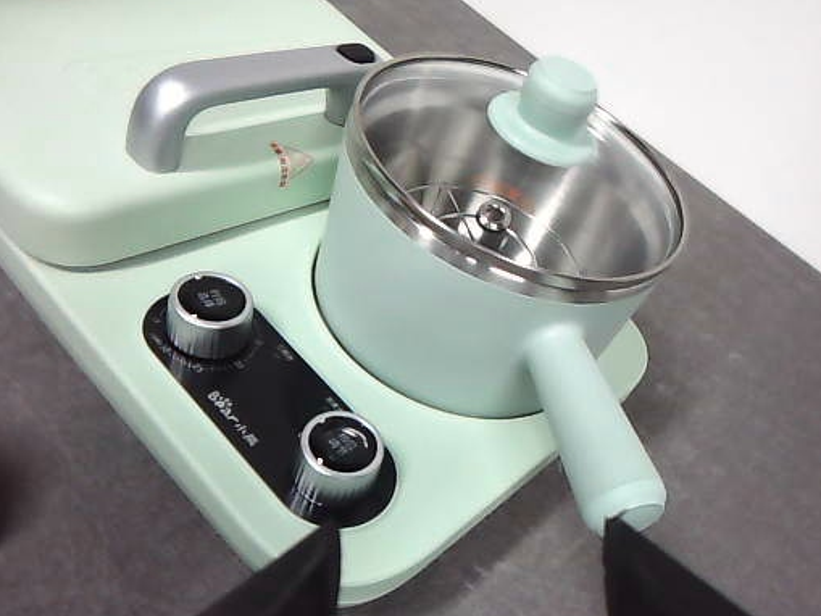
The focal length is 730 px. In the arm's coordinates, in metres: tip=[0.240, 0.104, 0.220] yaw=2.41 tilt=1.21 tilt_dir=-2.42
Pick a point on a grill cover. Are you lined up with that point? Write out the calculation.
Grill cover: pixel (57, 131)
Spot straight below the gripper: below the picture
Offset right in the picture ≈ -0.162 m
Offset up in the picture ≈ 0.230 m
Picture right, in the arm's axes = (cos(yaw), sin(yaw)) = (cos(2.41), sin(2.41)) = (-0.744, 0.668)
Picture up, in the arm's axes = (-sin(yaw), cos(yaw)) = (-0.668, -0.744)
Move = offset right × picture right + offset up × picture up = -0.162 × (-0.744, 0.668) + 0.230 × (-0.668, -0.744) = (-0.033, -0.279) m
Goal = tip + move = (0.240, 0.104) + (-0.033, -0.279) = (0.207, -0.175) m
Distance to move = √((-0.033)² + (-0.279)²) = 0.281 m
Lined up (within 0.02 m)? 0.281 ≥ 0.02, so no
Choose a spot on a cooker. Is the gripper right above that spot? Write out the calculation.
Cooker: pixel (475, 468)
Spot straight below the gripper: below the picture
Offset right in the picture ≈ 0.044 m
Offset up in the picture ≈ 0.135 m
Picture right, in the arm's axes = (cos(yaw), sin(yaw)) = (cos(2.41), sin(2.41)) = (-0.744, 0.668)
Picture up, in the arm's axes = (-sin(yaw), cos(yaw)) = (-0.668, -0.744)
Move = offset right × picture right + offset up × picture up = 0.044 × (-0.744, 0.668) + 0.135 × (-0.668, -0.744) = (-0.123, -0.071) m
Goal = tip + move = (0.240, 0.104) + (-0.123, -0.071) = (0.117, 0.033) m
Distance to move = √((-0.123)² + (-0.071)²) = 0.142 m
Lined up (within 0.02 m)? 0.142 ≥ 0.02, so no
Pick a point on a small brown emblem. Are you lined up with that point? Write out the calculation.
Small brown emblem: pixel (287, 162)
Spot straight below the gripper: below the picture
Offset right in the picture ≈ -0.069 m
Offset up in the picture ≈ 0.265 m
Picture right, in the arm's axes = (cos(yaw), sin(yaw)) = (cos(2.41), sin(2.41)) = (-0.744, 0.668)
Picture up, in the arm's axes = (-sin(yaw), cos(yaw)) = (-0.668, -0.744)
Move = offset right × picture right + offset up × picture up = -0.069 × (-0.744, 0.668) + 0.265 × (-0.668, -0.744) = (-0.126, -0.243) m
Goal = tip + move = (0.240, 0.104) + (-0.126, -0.243) = (0.114, -0.139) m
Distance to move = √((-0.126)² + (-0.243)²) = 0.274 m
Lined up (within 0.02 m)? 0.274 ≥ 0.02, so no
